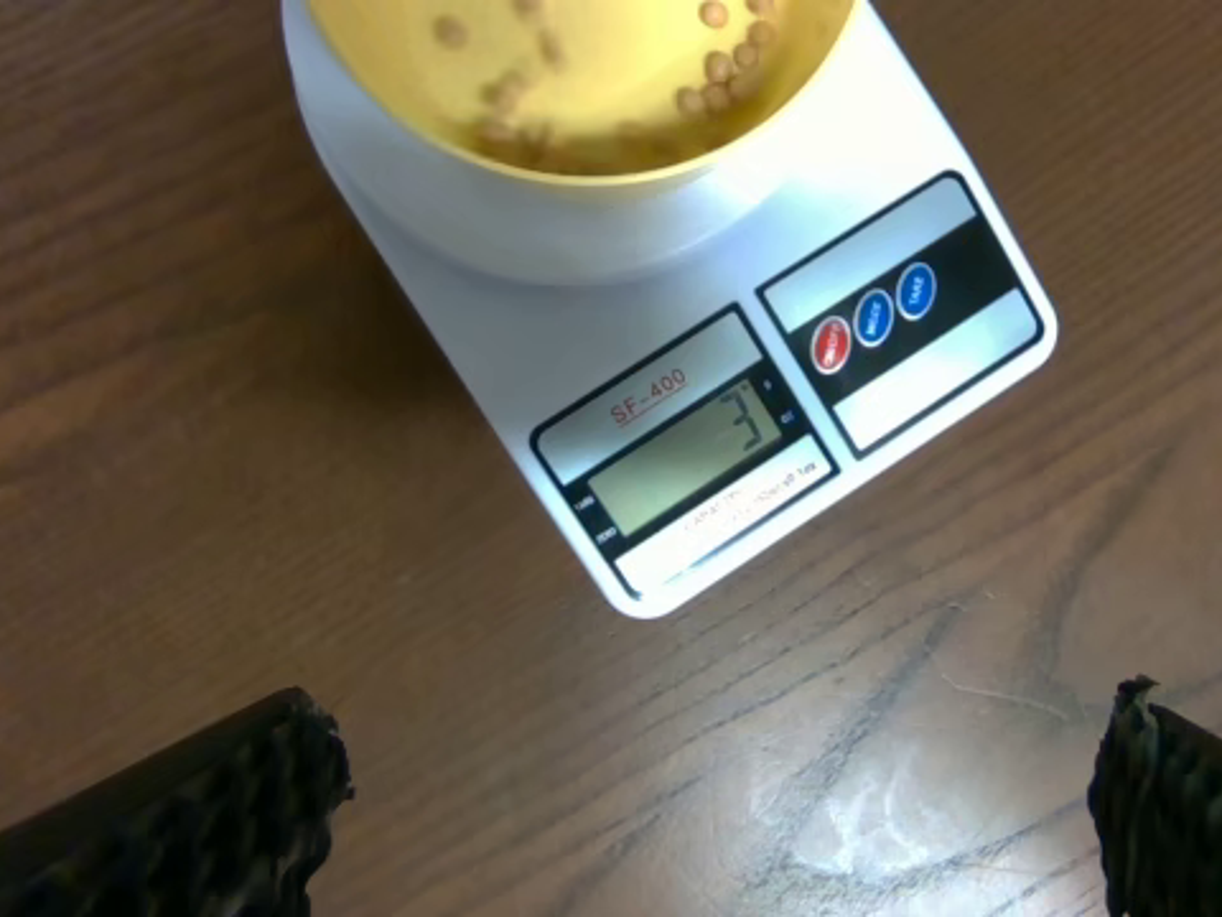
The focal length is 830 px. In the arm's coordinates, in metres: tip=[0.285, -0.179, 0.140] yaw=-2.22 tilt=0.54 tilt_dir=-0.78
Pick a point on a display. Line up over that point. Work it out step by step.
Display: at (686, 457)
Where the gripper would land: (681, 612)
Offset right in the image ≈ 0.000 m
Offset up in the image ≈ 0.044 m
Image right, in the arm's axes = (cos(yaw), sin(yaw)) = (cos(-2.22), sin(-2.22)) = (-0.605, -0.797)
Image up, in the arm's axes = (-sin(yaw), cos(yaw)) = (0.797, -0.605)
Move = offset right * image right + offset up * image up = 0.000 * (-0.605, -0.797) + 0.044 * (0.797, -0.605) = (0.035, -0.027) m
Target = tip + move = (0.285, -0.179) + (0.035, -0.027) = (0.320, -0.206) m
Distance to move = sqrt(0.035^2 + (-0.027)^2) = 0.044 m
Lined up already (within 0.02 m)? 0.044 >= 0.02, so no
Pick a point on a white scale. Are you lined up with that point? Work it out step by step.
White scale: at (749, 329)
Where the gripper would land: (681, 612)
Offset right in the image ≈ 0.017 m
Offset up in the image ≈ 0.079 m
Image right, in the arm's axes = (cos(yaw), sin(yaw)) = (cos(-2.22), sin(-2.22)) = (-0.605, -0.797)
Image up, in the arm's axes = (-sin(yaw), cos(yaw)) = (0.797, -0.605)
Move = offset right * image right + offset up * image up = 0.017 * (-0.605, -0.797) + 0.079 * (0.797, -0.605) = (0.053, -0.061) m
Target = tip + move = (0.285, -0.179) + (0.053, -0.061) = (0.338, -0.240) m
Distance to move = sqrt(0.053^2 + (-0.061)^2) = 0.081 m
Lined up (within 0.02 m)? 0.081 >= 0.02, so no
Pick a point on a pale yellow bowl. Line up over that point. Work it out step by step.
Pale yellow bowl: at (584, 92)
Where the gripper would land: (681, 612)
Offset right in the image ≈ -0.026 m
Offset up in the image ≈ 0.128 m
Image right, in the arm's axes = (cos(yaw), sin(yaw)) = (cos(-2.22), sin(-2.22)) = (-0.605, -0.797)
Image up, in the arm's axes = (-sin(yaw), cos(yaw)) = (0.797, -0.605)
Move = offset right * image right + offset up * image up = -0.026 * (-0.605, -0.797) + 0.128 * (0.797, -0.605) = (0.118, -0.057) m
Target = tip + move = (0.285, -0.179) + (0.118, -0.057) = (0.403, -0.236) m
Distance to move = sqrt(0.118^2 + (-0.057)^2) = 0.131 m
Lined up already (within 0.02 m)? 0.131 >= 0.02, so no
